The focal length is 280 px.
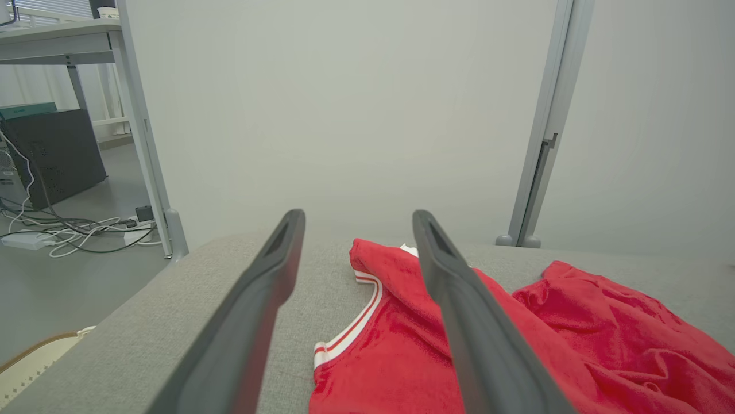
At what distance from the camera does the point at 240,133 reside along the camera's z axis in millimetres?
718

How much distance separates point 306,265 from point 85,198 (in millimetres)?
1891

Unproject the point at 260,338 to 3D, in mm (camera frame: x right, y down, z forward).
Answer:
(-25, 32, 65)

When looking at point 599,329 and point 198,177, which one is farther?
point 198,177

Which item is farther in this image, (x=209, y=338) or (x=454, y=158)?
(x=454, y=158)

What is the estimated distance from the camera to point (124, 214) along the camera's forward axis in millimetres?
1324

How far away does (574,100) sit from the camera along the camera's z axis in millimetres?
585

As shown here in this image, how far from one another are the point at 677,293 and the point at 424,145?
0.485 metres

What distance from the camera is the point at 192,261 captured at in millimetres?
415

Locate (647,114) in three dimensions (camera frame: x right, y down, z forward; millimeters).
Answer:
(599, -186, 569)

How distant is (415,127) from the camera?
0.650 meters

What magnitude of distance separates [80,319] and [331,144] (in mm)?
872

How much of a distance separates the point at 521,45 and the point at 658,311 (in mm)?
522

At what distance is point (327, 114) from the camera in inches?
26.36

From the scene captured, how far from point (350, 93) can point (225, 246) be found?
0.421 meters

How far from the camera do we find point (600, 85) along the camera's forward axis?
565 mm

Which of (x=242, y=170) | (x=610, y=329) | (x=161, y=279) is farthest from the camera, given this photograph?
(x=242, y=170)

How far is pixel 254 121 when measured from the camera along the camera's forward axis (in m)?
0.702

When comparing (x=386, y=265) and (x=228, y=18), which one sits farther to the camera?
(x=228, y=18)

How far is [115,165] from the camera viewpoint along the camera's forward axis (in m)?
2.095

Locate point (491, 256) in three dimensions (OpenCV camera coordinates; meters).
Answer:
(0.185, 0.082, 0.415)

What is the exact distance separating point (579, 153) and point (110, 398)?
33.28 inches

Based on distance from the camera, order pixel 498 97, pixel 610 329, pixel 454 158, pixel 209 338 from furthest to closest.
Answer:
pixel 454 158
pixel 498 97
pixel 610 329
pixel 209 338
